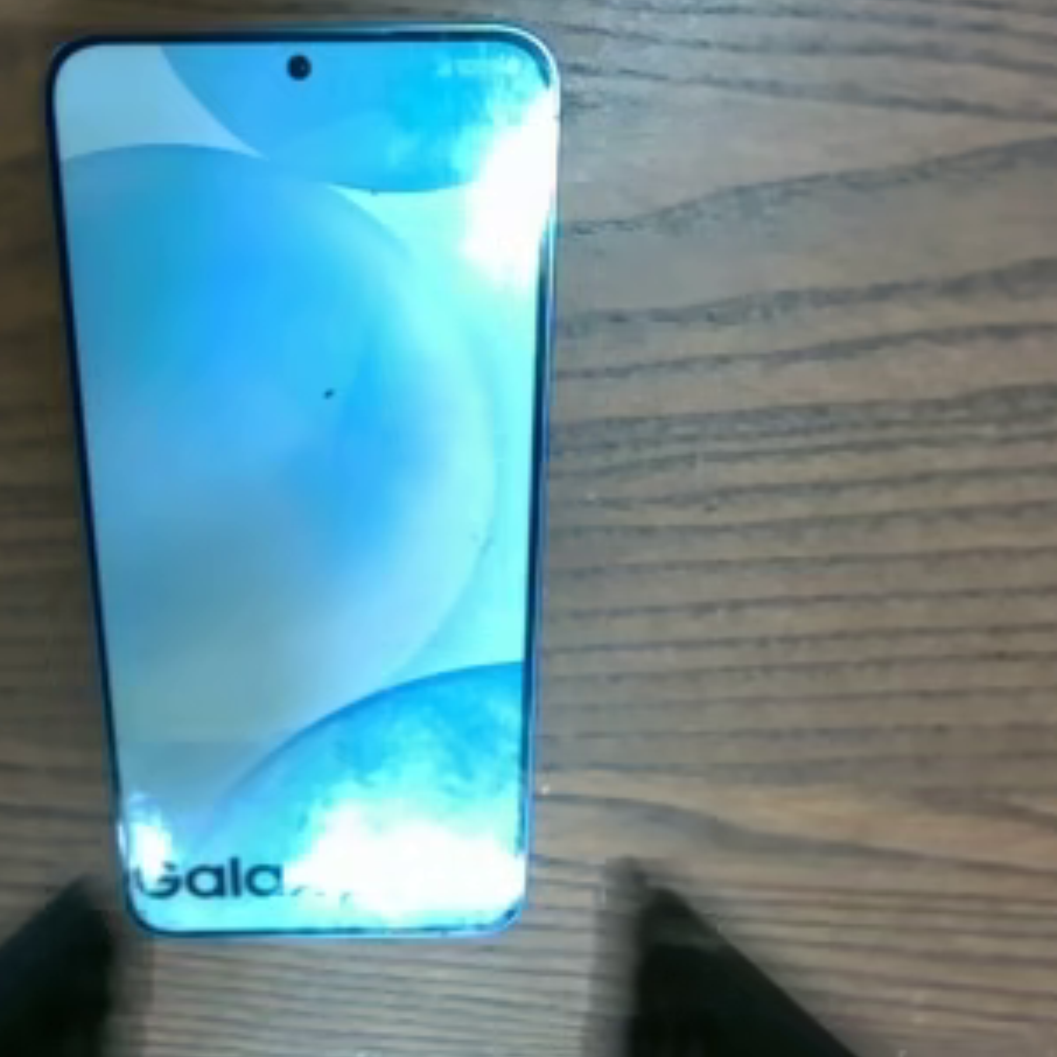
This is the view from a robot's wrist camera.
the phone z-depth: 6.6 inches
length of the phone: 6.1 inches
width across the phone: 2.9 inches
